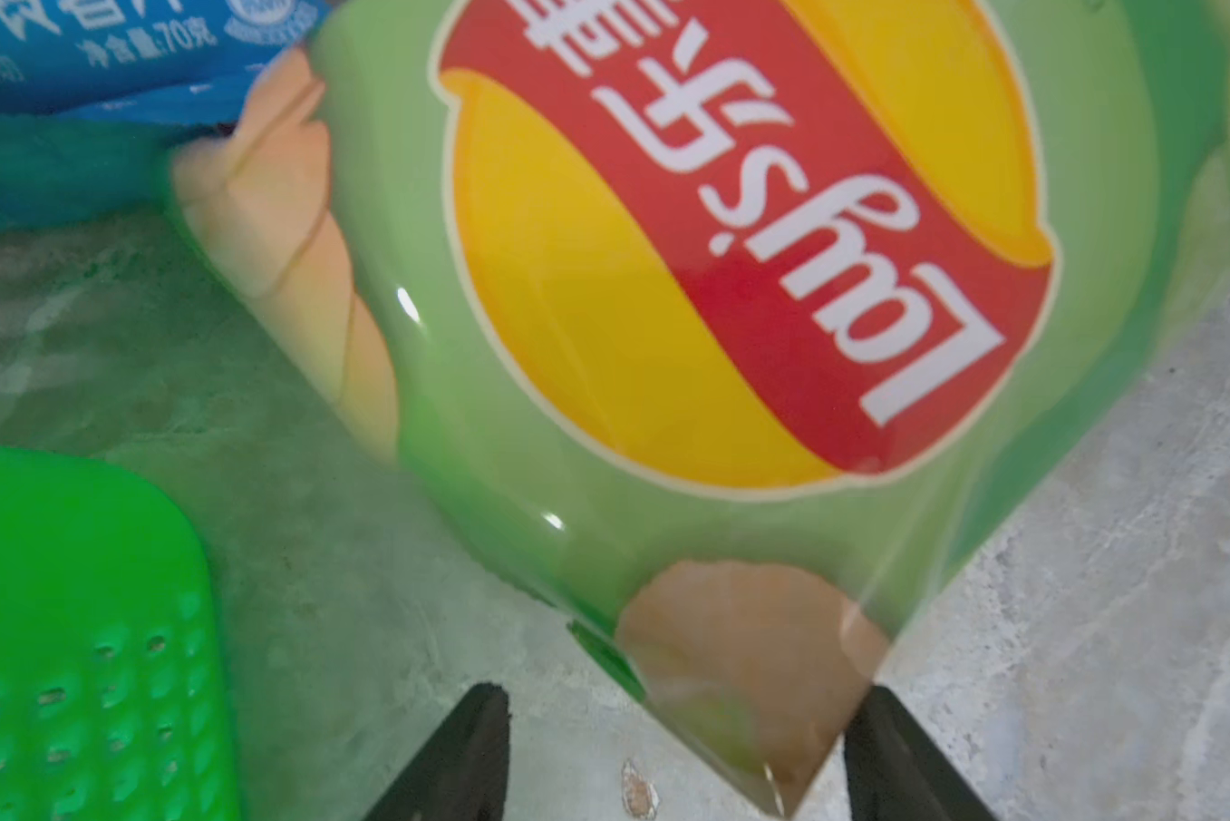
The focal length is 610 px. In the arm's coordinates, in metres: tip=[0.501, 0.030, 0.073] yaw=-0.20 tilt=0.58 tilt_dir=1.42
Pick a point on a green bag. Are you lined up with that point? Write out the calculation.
Green bag: pixel (726, 210)
Where the gripper would land: (688, 610)
Offset right in the image ≈ 0.006 m
Offset up in the image ≈ 0.067 m
Image right, in the arm's axes = (cos(yaw), sin(yaw)) = (cos(-0.20), sin(-0.20)) = (0.980, -0.199)
Image up, in the arm's axes = (-sin(yaw), cos(yaw)) = (0.199, 0.980)
Move = offset right · image right + offset up · image up = 0.006 · (0.980, -0.199) + 0.067 · (0.199, 0.980) = (0.019, 0.064) m
Target = tip + move = (0.501, 0.030) + (0.019, 0.064) = (0.520, 0.094) m
Distance to move = √(0.019² + 0.064²) = 0.067 m
Lined up (within 0.02 m)? 0.067 ≥ 0.02, so no
